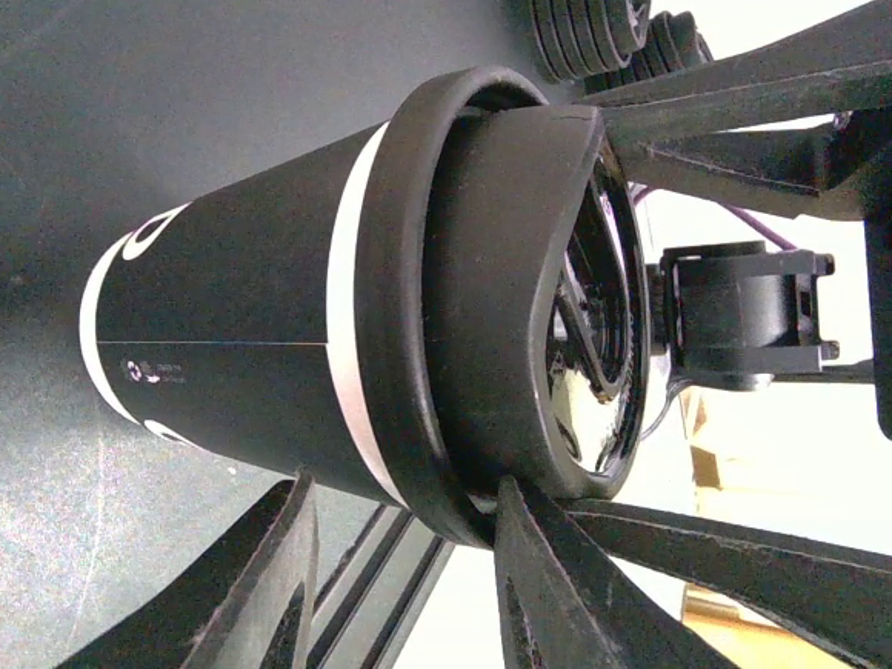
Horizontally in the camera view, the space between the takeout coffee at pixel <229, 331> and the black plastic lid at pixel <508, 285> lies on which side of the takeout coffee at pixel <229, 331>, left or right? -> right
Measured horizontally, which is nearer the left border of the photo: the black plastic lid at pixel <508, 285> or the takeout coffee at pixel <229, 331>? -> the takeout coffee
